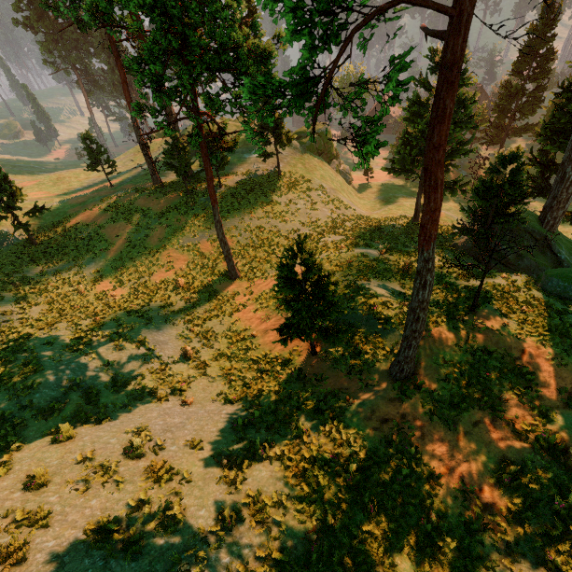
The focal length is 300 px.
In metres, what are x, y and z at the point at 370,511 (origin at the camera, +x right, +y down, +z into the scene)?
(2.28, 6.07, 7.94)

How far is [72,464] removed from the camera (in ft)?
28.0

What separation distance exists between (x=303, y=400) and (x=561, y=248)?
2378 cm

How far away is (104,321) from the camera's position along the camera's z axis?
17680 millimetres

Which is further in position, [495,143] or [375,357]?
[495,143]

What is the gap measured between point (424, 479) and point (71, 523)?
30.4ft

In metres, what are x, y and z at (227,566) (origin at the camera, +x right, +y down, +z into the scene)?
(-1.28, 6.12, 6.43)

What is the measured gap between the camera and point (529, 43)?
43.0m

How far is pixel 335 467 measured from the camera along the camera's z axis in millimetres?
8873

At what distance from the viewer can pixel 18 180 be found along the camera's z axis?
52439mm

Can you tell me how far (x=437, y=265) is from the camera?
19.3 metres

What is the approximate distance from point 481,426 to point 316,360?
256 inches

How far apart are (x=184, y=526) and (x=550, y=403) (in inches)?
484

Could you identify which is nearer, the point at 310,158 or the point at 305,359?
the point at 305,359

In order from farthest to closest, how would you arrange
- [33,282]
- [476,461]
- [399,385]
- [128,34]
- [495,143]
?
[495,143], [128,34], [33,282], [399,385], [476,461]

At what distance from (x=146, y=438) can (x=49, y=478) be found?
2.52m

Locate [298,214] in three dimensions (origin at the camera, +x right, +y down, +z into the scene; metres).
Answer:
(1.26, -7.44, 31.09)

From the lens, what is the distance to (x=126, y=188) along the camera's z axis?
115 ft

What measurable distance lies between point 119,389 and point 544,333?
18737 mm

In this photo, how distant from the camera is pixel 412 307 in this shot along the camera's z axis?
366 inches

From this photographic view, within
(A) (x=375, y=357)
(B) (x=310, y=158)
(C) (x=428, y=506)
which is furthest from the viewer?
(B) (x=310, y=158)

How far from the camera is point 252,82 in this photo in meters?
5.89
